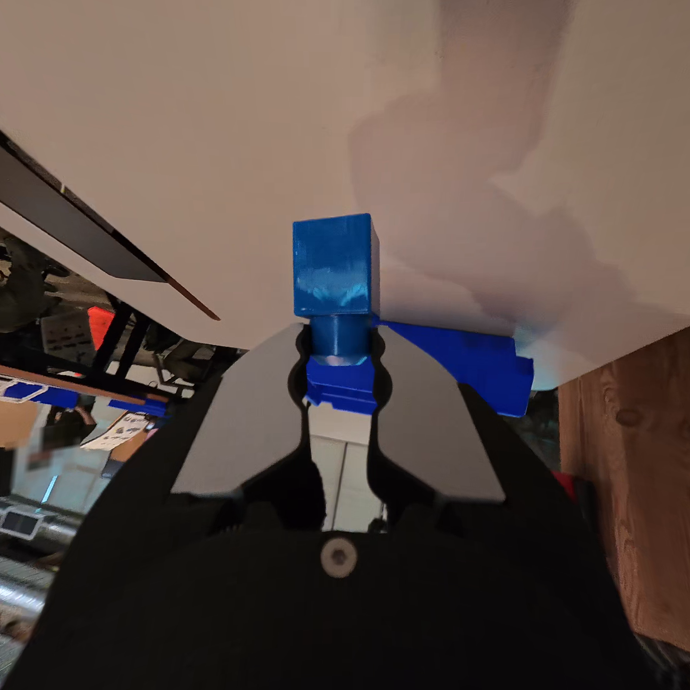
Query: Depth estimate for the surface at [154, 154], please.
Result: Along the camera's viewing axis, the surface at [154, 154] is 0.223 m out.
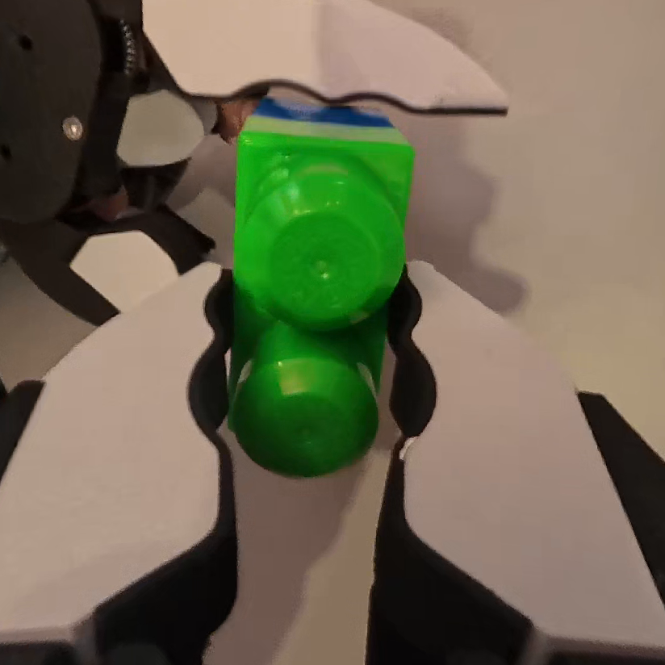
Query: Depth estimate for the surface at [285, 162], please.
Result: Along the camera's viewing axis, the surface at [285, 162] is 0.111 m out.
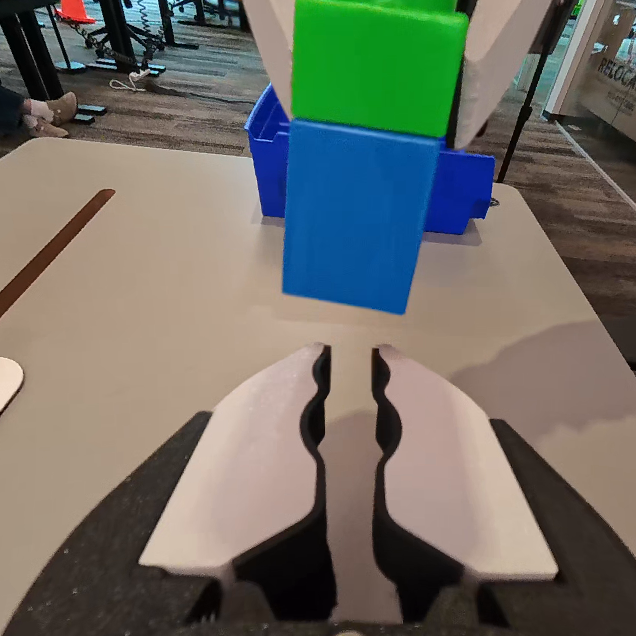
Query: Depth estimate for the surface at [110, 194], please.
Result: Along the camera's viewing axis, the surface at [110, 194] is 0.579 m out.
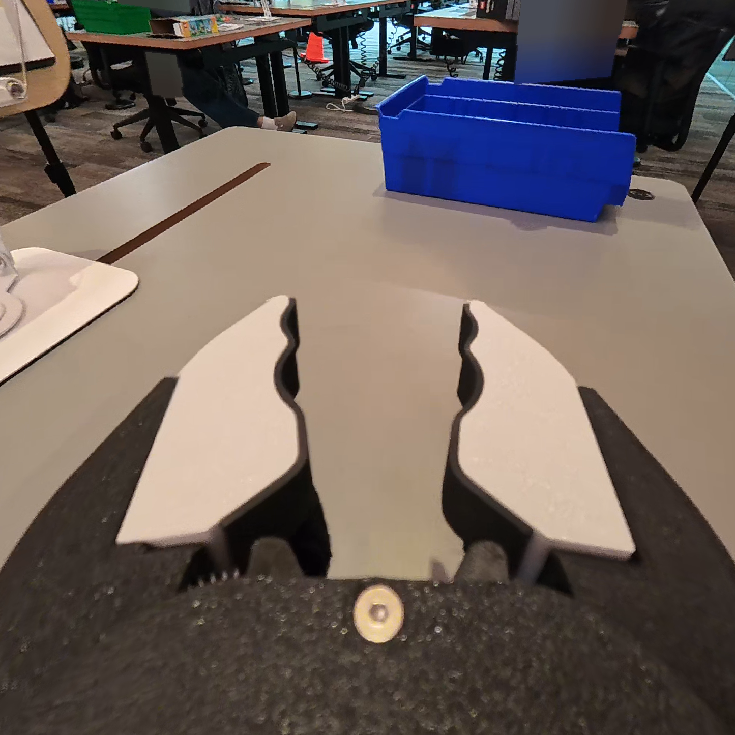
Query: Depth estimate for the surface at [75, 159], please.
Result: Along the camera's viewing axis, the surface at [75, 159] is 2.667 m out.
